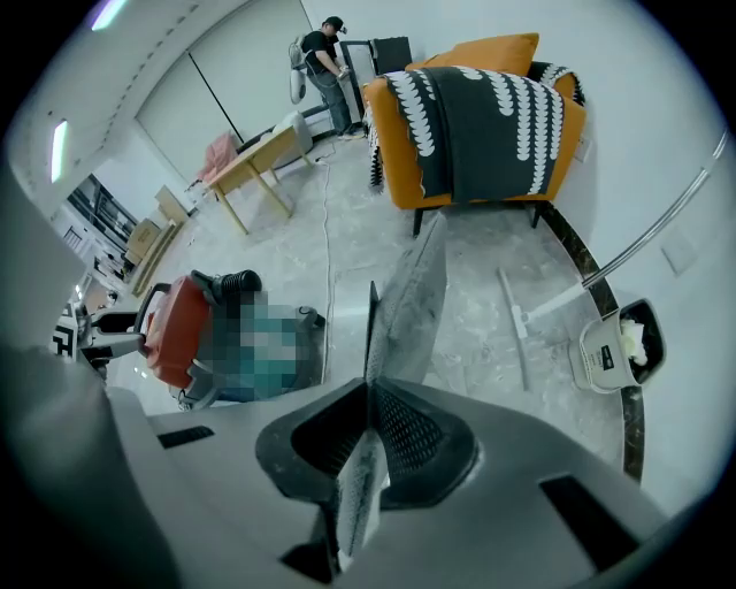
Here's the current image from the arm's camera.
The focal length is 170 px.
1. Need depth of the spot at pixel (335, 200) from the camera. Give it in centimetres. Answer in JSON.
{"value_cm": 98.8}
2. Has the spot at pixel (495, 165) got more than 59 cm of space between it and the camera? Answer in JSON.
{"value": false}
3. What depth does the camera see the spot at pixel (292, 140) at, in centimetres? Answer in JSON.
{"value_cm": 106.7}
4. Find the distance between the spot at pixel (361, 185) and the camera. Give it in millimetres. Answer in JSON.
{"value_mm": 1003}
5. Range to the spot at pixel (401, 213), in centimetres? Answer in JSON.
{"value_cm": 78.3}
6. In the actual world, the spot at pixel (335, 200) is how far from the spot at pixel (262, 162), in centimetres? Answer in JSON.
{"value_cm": 50.1}
